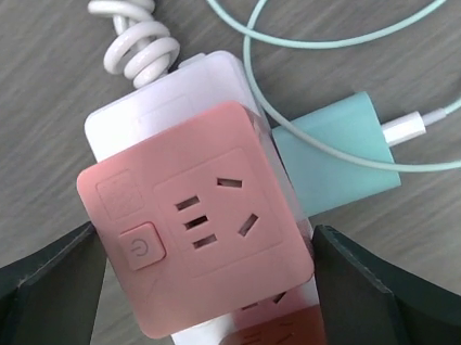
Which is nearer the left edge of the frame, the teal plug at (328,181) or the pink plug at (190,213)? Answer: the pink plug
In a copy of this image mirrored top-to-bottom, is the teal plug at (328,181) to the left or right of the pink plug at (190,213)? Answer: right
